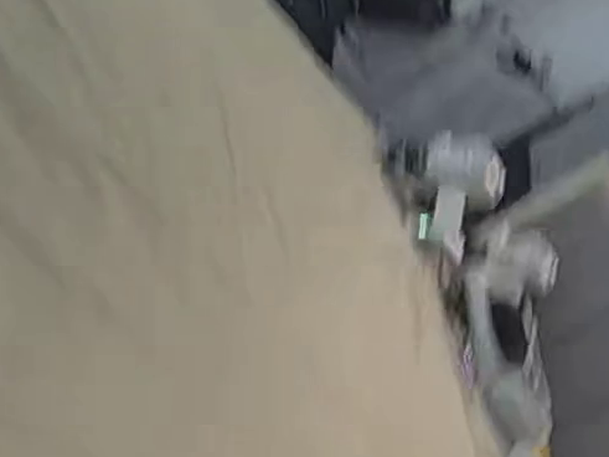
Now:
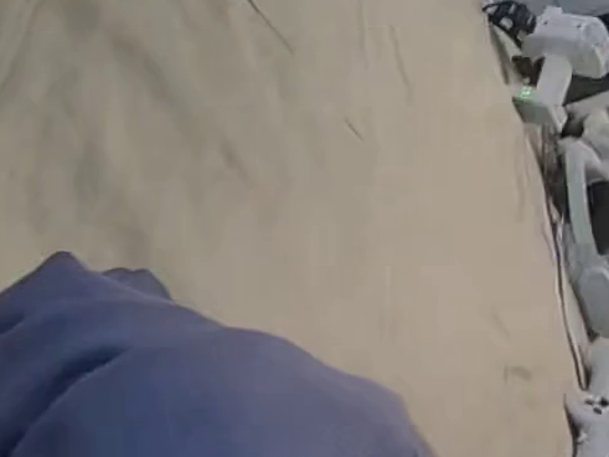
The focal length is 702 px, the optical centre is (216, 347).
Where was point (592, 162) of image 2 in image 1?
[493, 282]
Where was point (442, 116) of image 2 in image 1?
[324, 257]
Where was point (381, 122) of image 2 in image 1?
[255, 269]
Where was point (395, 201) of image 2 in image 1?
[270, 338]
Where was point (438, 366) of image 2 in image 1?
out of view
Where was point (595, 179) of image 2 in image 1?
[498, 297]
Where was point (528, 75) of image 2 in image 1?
[425, 208]
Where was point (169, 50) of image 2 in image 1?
[46, 226]
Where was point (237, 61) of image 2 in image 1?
[109, 230]
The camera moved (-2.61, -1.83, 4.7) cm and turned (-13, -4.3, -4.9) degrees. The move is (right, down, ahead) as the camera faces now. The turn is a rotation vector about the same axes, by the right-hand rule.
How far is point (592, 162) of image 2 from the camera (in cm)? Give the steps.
In image 1: (493, 282)
Lens distortion: too large to triangulate
Estimated depth: about 91.4 cm
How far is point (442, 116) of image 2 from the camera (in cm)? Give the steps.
In image 1: (324, 257)
Lens distortion: too large to triangulate
Estimated depth: about 50.0 cm
